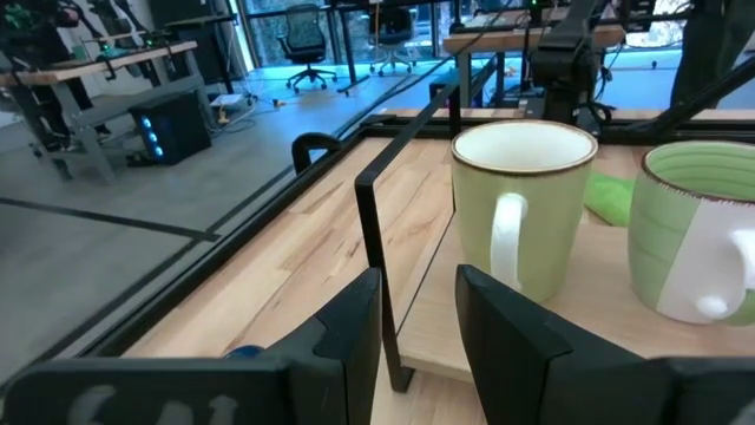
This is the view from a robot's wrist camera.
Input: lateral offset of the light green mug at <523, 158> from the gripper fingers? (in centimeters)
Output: 9 centimeters to the right
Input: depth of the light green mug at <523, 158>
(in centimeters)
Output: approximately 28 centimeters
